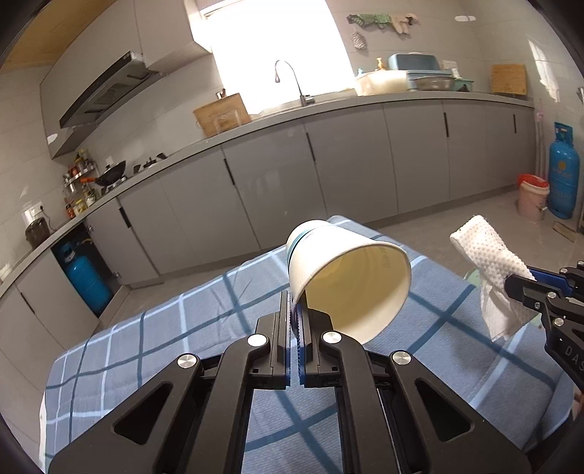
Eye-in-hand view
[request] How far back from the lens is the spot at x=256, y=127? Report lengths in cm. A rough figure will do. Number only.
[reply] 100
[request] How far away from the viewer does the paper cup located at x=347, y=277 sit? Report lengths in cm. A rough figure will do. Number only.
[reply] 15
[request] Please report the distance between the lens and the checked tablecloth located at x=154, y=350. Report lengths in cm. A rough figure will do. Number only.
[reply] 30
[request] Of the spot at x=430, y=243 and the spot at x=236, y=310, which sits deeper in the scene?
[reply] spot at x=430, y=243
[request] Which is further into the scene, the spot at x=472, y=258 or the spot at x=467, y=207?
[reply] spot at x=467, y=207
